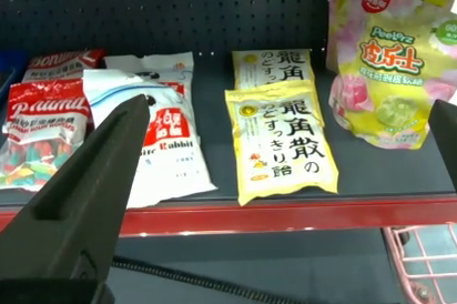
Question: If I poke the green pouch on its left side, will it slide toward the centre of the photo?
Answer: no

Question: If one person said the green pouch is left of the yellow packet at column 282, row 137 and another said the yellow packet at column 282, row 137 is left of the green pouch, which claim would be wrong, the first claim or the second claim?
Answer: the first claim

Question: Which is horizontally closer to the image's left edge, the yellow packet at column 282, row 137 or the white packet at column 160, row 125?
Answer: the white packet

